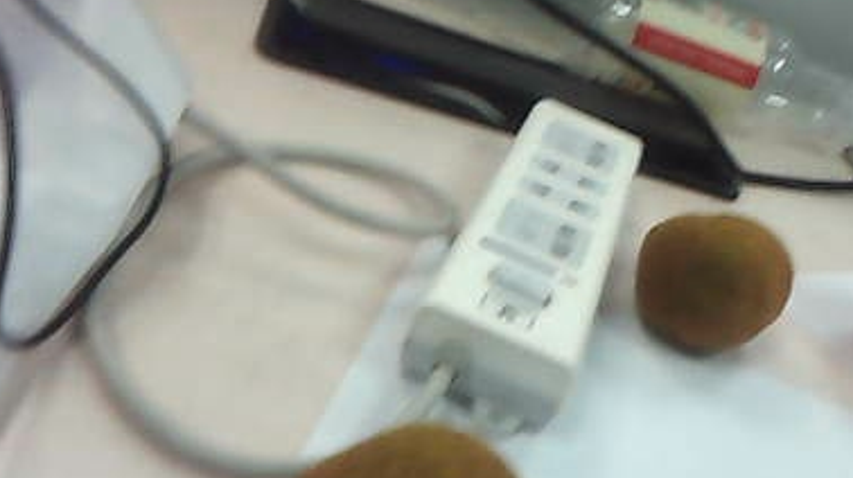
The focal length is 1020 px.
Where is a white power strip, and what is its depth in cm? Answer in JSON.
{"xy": [508, 312], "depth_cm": 33.5}
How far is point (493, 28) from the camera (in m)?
0.63
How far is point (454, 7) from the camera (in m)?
0.63
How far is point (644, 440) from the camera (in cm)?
36.7
